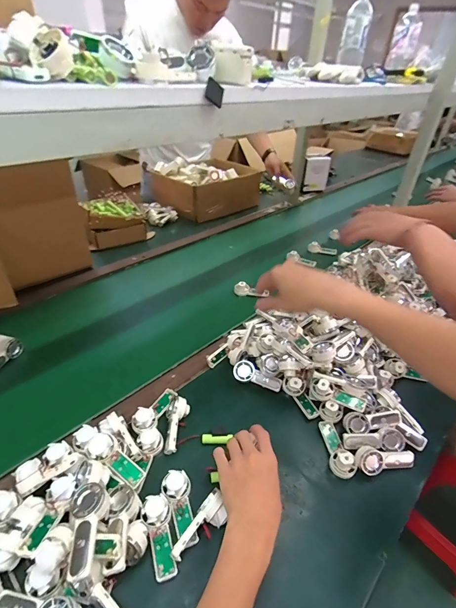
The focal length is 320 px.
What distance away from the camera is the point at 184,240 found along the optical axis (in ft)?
3.599

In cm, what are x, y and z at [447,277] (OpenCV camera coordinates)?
(34.8, -4.1, 50.4)

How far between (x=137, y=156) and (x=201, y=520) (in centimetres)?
141.5

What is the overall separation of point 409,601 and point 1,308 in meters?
1.339

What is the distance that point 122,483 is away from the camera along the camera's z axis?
0.411 meters

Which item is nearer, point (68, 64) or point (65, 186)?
point (68, 64)

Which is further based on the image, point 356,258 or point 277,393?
point 356,258

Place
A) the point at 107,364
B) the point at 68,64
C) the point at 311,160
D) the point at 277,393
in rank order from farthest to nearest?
the point at 311,160
the point at 107,364
the point at 277,393
the point at 68,64

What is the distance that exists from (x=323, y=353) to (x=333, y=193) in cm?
132.1

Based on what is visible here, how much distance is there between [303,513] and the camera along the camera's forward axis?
43.0 centimetres

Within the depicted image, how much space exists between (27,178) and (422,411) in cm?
102.8

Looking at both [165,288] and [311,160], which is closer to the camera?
[165,288]

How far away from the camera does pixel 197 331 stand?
1144mm

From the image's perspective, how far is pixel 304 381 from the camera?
0.585 metres

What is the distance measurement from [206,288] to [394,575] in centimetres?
108.8

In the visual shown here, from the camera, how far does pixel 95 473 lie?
409 millimetres

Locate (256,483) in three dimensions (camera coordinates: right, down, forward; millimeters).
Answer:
(35, 220, 377)

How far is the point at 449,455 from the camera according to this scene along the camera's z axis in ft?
2.568

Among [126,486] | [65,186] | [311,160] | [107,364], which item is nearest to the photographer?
[126,486]

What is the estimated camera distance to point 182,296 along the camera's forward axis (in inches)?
43.37

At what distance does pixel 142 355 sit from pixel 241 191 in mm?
723

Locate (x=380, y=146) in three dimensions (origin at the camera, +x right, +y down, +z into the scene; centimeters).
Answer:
(115.4, -118.2, 248.4)

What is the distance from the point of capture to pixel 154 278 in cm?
102.2
